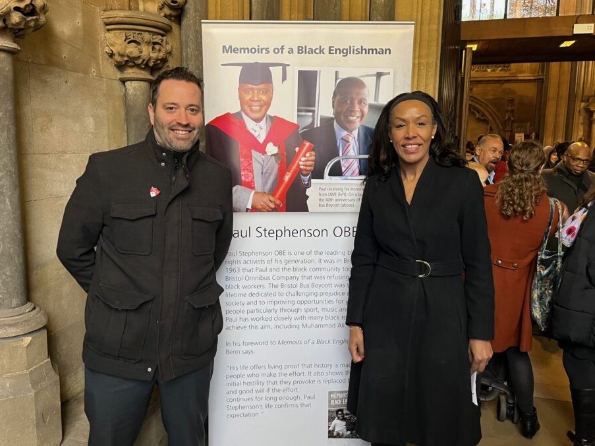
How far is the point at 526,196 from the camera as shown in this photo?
2502 mm

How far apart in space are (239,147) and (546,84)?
47.9 feet

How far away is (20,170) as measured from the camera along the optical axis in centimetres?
183

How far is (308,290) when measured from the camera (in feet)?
6.91

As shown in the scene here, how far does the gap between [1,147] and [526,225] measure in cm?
235

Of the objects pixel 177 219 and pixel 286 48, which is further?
pixel 286 48

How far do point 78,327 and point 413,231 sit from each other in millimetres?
1534

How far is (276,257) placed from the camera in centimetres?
208

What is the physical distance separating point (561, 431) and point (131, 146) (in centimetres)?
273

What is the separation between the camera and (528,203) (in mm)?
2502

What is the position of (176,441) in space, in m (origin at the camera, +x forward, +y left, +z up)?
(1.68, 0.40, -0.73)

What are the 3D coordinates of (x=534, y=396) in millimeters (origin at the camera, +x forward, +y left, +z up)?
(3266, -1518, -1117)

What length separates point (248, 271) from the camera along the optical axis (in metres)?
2.07

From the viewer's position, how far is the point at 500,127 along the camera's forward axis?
1541 centimetres

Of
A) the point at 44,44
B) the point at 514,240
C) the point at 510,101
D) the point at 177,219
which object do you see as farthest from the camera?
the point at 510,101

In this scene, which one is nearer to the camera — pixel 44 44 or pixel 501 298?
pixel 44 44

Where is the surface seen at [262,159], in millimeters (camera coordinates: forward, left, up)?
(2028, 141, 255)

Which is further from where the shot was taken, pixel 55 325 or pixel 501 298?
pixel 501 298

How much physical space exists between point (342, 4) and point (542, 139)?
13707 millimetres

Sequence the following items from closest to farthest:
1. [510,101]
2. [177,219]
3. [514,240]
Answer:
[177,219], [514,240], [510,101]

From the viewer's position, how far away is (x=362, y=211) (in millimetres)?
1860

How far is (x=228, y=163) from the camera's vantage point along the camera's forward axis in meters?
2.04

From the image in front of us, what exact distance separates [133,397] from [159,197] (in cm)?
63
